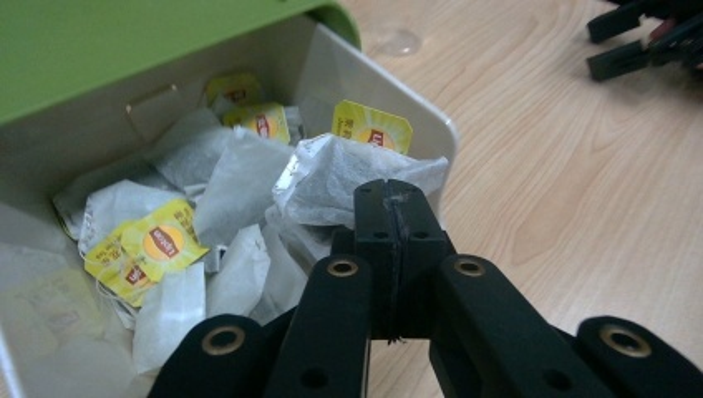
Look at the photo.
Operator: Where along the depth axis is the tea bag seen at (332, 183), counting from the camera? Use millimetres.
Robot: 121 millimetres
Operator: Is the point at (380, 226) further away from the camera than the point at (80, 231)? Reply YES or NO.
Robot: NO
